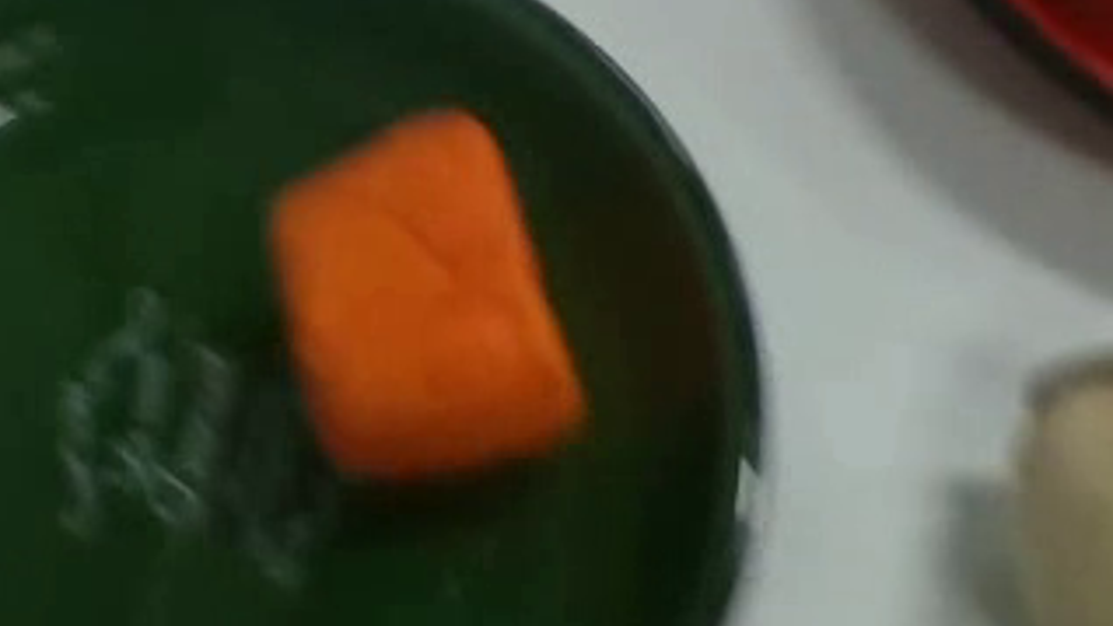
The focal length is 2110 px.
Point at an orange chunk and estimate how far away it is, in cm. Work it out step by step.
Position in the image: (425, 333)
Endpoints: (360, 143), (469, 468)
Size in pixels = sqrt((469 - 360)**2 + (468 - 143)**2) = 343 px
Actual size ~ 6.5 cm
Depth = focal length * actual size / size in pixels = 2110 * 6.5 / 343 = 40.0 cm
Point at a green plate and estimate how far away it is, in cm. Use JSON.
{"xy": [12, 613], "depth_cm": 41.9}
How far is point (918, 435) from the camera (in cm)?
42.8
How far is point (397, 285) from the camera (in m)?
0.384
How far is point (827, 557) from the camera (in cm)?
42.0
